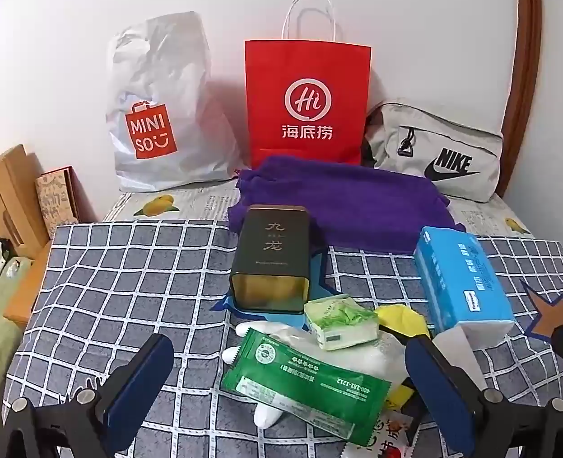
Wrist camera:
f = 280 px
Need to know how much deeper pixel <81, 255> is than pixel <490, 374>. (Unit: millimeters) -> approximately 143 millimeters
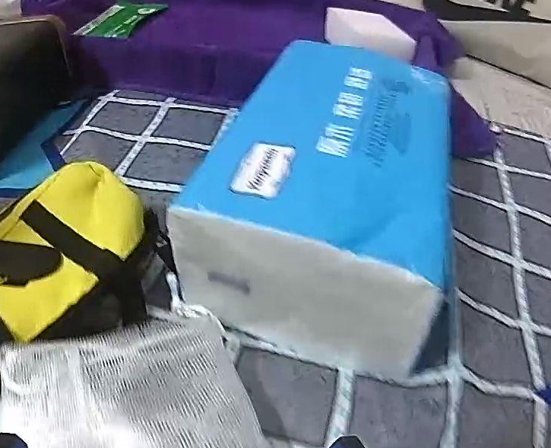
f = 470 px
Need to know how much deeper pixel <201, 19> is than pixel <402, 150>. (Unit: millimeters) -> approximately 248 millimeters
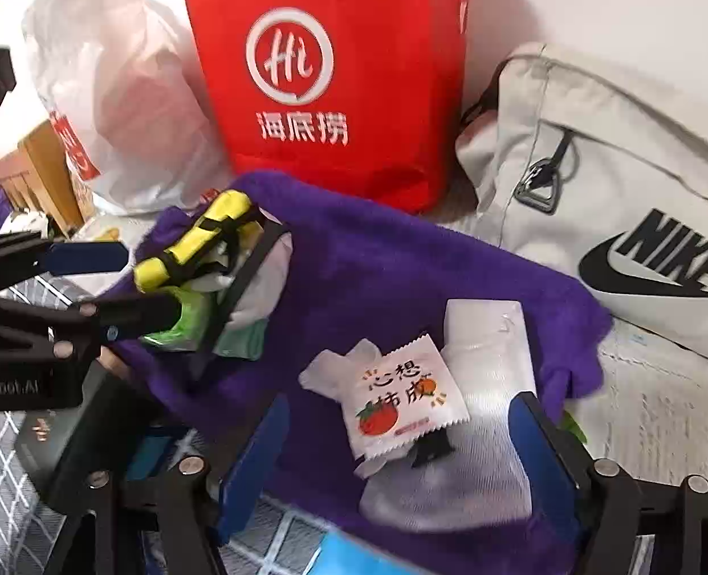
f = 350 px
Need to know how much deeper pixel <219, 97> is than pixel <521, 80>. (Unit: millimeters) -> approximately 89 millimeters
